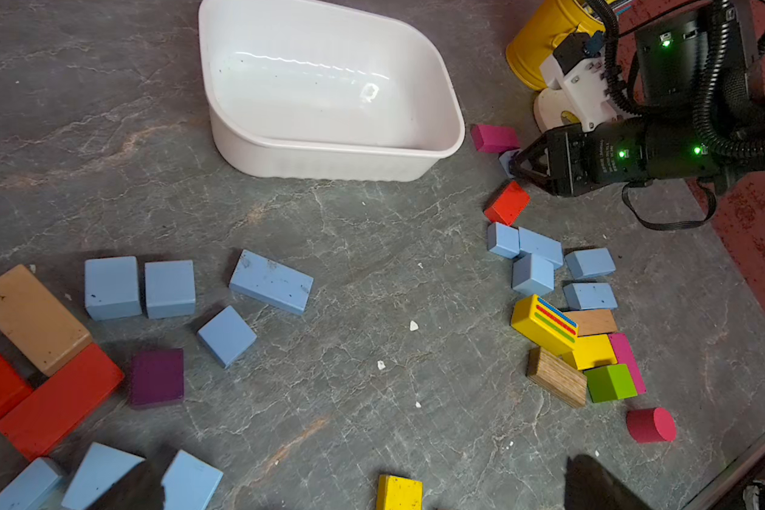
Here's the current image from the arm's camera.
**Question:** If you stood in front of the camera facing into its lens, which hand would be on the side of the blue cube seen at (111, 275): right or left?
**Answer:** Right

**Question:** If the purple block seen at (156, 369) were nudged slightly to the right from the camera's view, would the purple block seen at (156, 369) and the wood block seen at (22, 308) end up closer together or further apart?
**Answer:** Further apart

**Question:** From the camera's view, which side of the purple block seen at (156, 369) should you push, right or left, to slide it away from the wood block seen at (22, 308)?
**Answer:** Left

